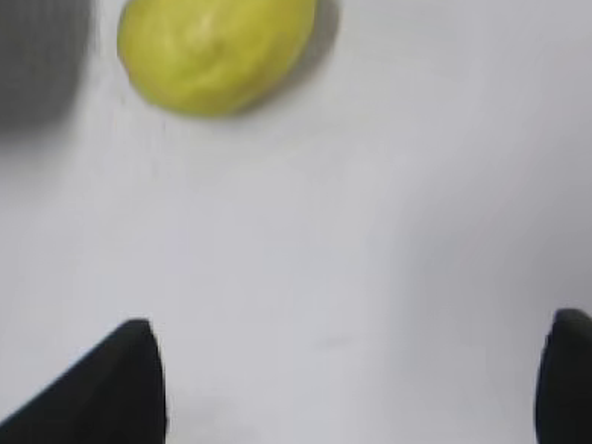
Q: Distance from camera to the point at 187,182: does it exceed 45 cm? Return a boolean.
A: false
Q: Is the point at 225,412 less than 20 cm from the camera? Return a boolean.
A: false
Q: From where this photo was taken, how far away is the point at 5,170? Round it.
A: Depth: 34 cm.
Q: The point at 148,296 is how far from the camera? Round it.
A: Its depth is about 35 cm.
Q: Can you tell if the point at 190,249 is more than 70 cm away from the camera? Return a boolean.
A: false
Q: Checking: how far is the point at 310,132 from my camera right now? Round it.
A: That's 34 cm.
Q: What's the camera's distance to the point at 504,52? Round it.
A: Close to 33 cm.
Q: How much is the distance from the point at 225,412 to the point at 190,249? Round it.
A: roughly 8 cm
